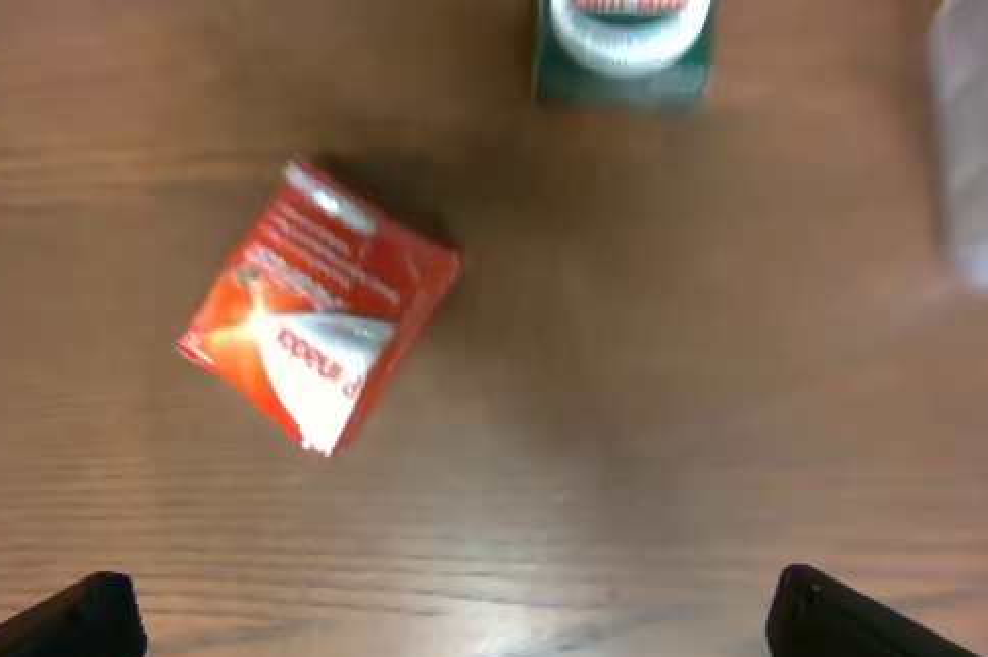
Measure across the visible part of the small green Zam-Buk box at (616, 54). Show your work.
Physical size: about 6.0 cm
Endpoints: (535, 54), (711, 54)
Size in pixels = 711 - 535 = 176 px
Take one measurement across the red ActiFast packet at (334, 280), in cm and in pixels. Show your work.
Physical size: about 8.0 cm
Endpoints: (259, 404), (377, 211)
Size in pixels = sqrt((377 - 259)^2 + (404 - 211)^2) = 226 px
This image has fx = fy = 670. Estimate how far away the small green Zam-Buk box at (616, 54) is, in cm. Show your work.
Distance from the camera = focal length * physical size / size in pixels = 670 * 6.0 / 176 = 22.8 cm
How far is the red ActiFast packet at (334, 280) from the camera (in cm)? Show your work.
Distance from the camera = focal length * physical size / size in pixels = 670 * 8.0 / 226 = 23.7 cm
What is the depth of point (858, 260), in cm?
24.4
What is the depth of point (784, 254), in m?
0.247
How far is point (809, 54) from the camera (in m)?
0.248
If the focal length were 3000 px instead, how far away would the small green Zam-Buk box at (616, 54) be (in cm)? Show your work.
Distance from the camera = focal length * physical size / size in pixels = 3000 * 6.0 / 176 = 102.3 cm
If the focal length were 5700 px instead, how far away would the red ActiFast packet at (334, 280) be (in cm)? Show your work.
Distance from the camera = focal length * physical size / size in pixels = 5700 * 8.0 / 226 = 201.8 cm
